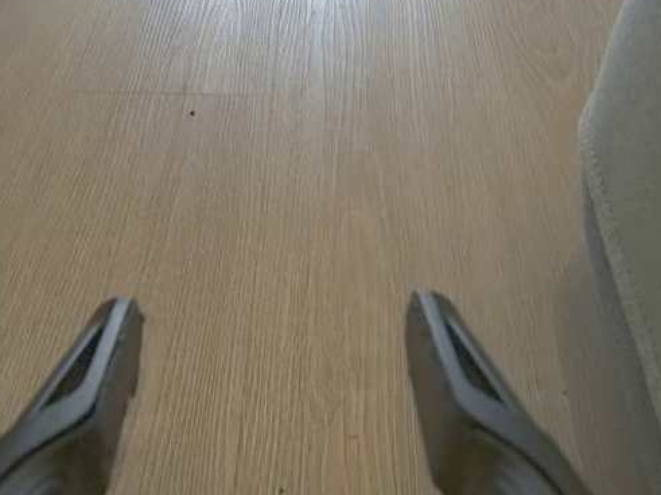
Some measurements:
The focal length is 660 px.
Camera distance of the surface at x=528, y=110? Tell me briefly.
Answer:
Looking through the camera, the surface at x=528, y=110 is about 57.2 centimetres away.
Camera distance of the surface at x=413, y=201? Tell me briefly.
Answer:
Looking through the camera, the surface at x=413, y=201 is about 50.9 centimetres away.
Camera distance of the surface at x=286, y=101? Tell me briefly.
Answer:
Looking through the camera, the surface at x=286, y=101 is about 57.4 centimetres away.
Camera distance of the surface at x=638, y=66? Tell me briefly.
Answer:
Looking through the camera, the surface at x=638, y=66 is about 30.6 centimetres away.
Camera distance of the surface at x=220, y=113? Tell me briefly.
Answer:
Looking through the camera, the surface at x=220, y=113 is about 56.4 centimetres away.
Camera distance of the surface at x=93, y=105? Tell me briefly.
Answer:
Looking through the camera, the surface at x=93, y=105 is about 56.9 centimetres away.
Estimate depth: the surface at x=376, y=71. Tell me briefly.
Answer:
Looking through the camera, the surface at x=376, y=71 is about 60.1 centimetres away.
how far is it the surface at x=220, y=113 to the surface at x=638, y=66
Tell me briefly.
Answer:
Going straight from the surface at x=220, y=113 to the surface at x=638, y=66 covers 34.8 centimetres.
